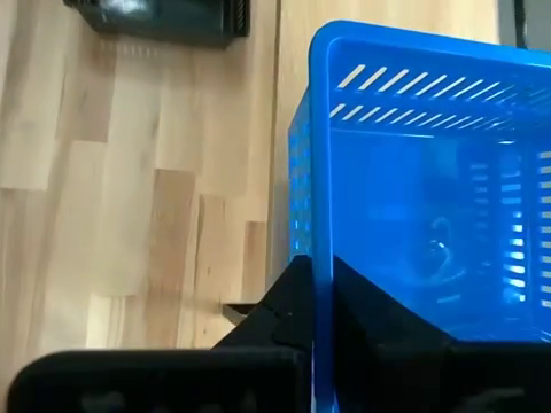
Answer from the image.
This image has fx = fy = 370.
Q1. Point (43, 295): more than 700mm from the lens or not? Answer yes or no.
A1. No.

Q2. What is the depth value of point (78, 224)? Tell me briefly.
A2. 332mm or so.

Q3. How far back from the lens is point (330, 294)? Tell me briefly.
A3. I'd estimate 86mm.

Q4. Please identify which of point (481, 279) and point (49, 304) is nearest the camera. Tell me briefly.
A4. Point (481, 279) is closer to the camera.

